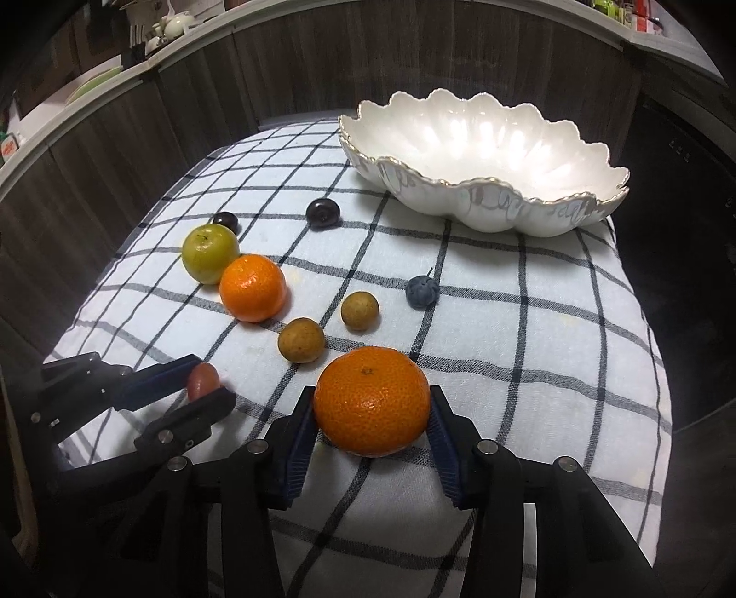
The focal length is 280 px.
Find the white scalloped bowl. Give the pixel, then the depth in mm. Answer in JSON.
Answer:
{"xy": [497, 207], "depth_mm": 150}

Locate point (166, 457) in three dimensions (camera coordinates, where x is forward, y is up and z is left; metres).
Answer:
(0.079, -0.055, 0.081)

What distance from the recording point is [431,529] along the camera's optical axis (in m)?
0.102

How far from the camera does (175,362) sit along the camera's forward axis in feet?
0.421

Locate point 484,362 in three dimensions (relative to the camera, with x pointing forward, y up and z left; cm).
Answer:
(14.9, -2.5, -6.3)

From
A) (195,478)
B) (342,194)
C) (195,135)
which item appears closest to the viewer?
(195,478)

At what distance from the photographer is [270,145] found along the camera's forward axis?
36.1cm

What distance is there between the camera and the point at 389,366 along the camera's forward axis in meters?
0.103

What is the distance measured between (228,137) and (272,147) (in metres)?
0.569

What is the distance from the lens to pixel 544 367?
141 millimetres

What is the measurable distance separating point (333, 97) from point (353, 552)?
0.820 meters

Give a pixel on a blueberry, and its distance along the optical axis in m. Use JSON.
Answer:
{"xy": [421, 291], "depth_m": 0.169}

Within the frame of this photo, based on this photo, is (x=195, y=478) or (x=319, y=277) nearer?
(x=195, y=478)

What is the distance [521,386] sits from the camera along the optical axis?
0.451ft

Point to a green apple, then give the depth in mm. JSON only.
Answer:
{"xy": [210, 252], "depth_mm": 178}

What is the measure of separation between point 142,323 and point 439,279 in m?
0.251

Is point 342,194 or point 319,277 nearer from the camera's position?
point 319,277

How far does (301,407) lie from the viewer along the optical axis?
0.102 m

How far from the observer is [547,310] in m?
0.161

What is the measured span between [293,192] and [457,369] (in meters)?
0.240
